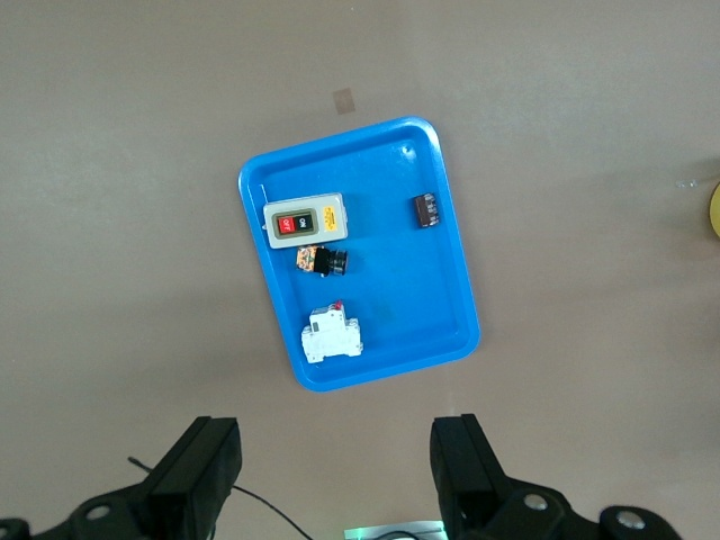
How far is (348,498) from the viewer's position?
679 mm

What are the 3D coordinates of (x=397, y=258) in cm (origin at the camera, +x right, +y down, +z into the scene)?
(4.7, -2.3, 60.8)

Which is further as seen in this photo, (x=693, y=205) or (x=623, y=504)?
(x=623, y=504)

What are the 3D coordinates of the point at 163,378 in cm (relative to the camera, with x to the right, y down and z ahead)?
(-29.5, 15.3, 64.1)

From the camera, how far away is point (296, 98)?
0.569m

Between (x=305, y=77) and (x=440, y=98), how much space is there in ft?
0.585

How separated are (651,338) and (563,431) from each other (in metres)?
0.190

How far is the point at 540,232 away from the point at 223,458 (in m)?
0.544

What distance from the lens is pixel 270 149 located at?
0.581 metres

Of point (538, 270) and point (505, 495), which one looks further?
point (538, 270)

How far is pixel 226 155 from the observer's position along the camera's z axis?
1.911 ft

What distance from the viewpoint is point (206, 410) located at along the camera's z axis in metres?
0.651

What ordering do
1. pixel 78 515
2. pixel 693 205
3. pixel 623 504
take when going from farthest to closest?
pixel 623 504 > pixel 693 205 > pixel 78 515

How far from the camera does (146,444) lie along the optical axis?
66.1 cm

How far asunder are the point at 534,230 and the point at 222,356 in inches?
18.89

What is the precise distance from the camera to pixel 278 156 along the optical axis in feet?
1.840

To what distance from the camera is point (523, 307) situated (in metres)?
0.623

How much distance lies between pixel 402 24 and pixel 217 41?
0.238m

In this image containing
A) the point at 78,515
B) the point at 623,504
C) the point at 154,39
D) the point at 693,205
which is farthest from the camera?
the point at 623,504

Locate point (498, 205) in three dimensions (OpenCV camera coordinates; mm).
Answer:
(185, -95, 596)

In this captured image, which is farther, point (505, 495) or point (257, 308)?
point (257, 308)

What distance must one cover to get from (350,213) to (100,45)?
1.267ft

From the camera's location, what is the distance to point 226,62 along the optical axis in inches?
22.08
